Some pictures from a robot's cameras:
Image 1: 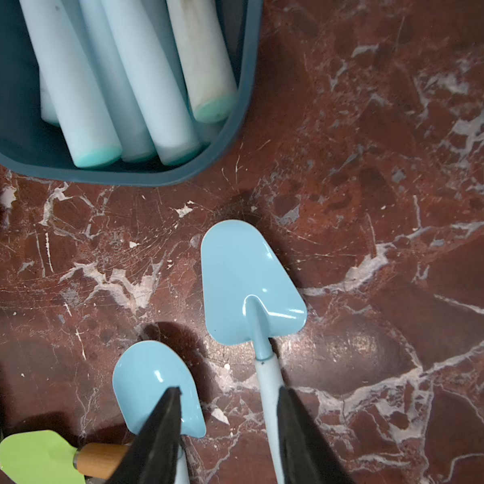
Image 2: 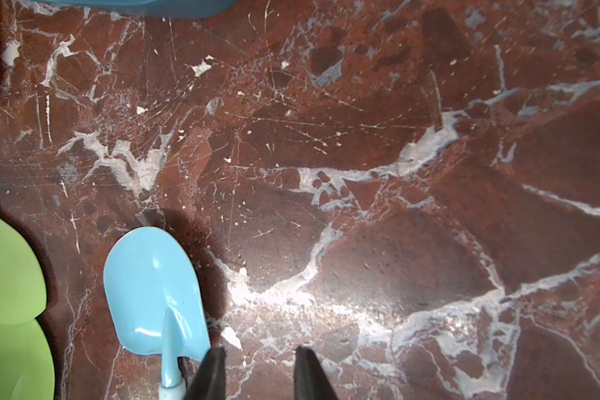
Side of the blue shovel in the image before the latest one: left.
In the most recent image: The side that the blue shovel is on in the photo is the left.
